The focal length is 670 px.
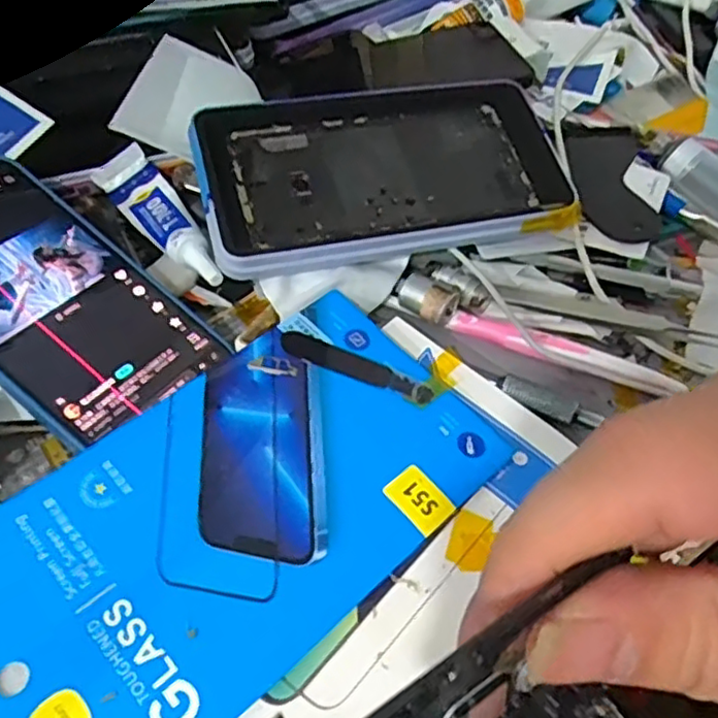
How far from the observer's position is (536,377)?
331mm

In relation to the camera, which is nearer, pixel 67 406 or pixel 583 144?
pixel 67 406

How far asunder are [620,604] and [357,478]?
0.163 m

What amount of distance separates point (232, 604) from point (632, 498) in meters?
0.166

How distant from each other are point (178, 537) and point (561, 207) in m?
0.242

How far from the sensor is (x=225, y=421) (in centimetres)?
27.9

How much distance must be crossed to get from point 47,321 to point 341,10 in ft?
1.051

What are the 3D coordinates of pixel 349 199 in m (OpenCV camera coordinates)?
(-0.005, -0.081, 0.341)

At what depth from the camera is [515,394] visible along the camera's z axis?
0.309 meters

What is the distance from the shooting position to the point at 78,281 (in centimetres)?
30.8

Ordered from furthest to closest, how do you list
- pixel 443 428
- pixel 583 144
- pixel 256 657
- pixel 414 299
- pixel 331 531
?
pixel 583 144 → pixel 414 299 → pixel 443 428 → pixel 331 531 → pixel 256 657

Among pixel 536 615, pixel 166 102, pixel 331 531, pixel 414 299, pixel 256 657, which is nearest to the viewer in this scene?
pixel 536 615

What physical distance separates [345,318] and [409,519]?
101mm

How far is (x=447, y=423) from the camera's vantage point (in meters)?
0.289

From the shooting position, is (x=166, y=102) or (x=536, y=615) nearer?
(x=536, y=615)

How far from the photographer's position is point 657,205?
1.229 ft

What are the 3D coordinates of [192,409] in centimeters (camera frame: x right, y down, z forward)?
(-6.9, 2.1, 28.0)

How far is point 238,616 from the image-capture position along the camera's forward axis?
0.766 ft

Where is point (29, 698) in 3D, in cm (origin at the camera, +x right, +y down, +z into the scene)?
(-10.5, 10.8, 21.4)

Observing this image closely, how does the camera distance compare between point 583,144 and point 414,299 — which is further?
point 583,144

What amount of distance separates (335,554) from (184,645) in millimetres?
61

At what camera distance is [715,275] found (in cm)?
37.1

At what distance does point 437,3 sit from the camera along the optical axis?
0.505 metres
